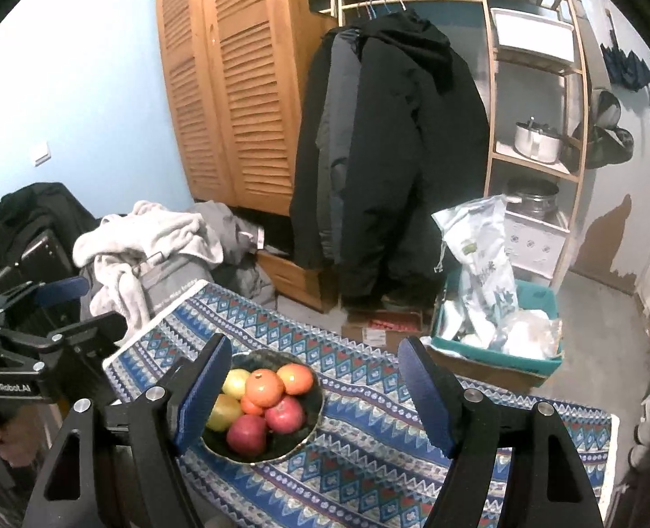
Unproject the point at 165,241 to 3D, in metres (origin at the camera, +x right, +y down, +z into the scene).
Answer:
(-0.437, -0.064, 0.664)

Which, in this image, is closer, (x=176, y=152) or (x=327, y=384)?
(x=327, y=384)

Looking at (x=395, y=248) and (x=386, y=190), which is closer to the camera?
(x=386, y=190)

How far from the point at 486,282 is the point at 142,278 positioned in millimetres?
861

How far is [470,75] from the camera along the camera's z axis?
65.5cm

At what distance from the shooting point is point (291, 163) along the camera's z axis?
2.630 feet

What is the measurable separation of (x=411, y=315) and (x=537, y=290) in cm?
43.5

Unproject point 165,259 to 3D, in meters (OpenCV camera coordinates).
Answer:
(-0.428, -0.014, 0.652)

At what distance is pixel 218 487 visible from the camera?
12.05 inches

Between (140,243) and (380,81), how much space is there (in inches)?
28.87

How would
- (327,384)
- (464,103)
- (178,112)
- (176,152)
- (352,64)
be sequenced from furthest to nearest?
(176,152)
(178,112)
(464,103)
(352,64)
(327,384)

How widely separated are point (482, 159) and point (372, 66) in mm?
392

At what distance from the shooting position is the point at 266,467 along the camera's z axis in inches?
14.01

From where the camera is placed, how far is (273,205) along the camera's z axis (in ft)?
3.098

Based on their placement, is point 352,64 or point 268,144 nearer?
point 352,64

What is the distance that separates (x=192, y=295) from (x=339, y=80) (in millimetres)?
684

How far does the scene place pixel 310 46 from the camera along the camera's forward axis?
59.5 centimetres

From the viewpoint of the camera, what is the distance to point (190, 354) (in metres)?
0.561

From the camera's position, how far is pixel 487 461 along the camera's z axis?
4.4 cm

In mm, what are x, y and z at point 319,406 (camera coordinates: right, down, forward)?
(-8, 231, 406)

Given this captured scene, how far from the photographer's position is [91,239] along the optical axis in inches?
24.58

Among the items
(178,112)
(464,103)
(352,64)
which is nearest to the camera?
(352,64)

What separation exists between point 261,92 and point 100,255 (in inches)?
27.16
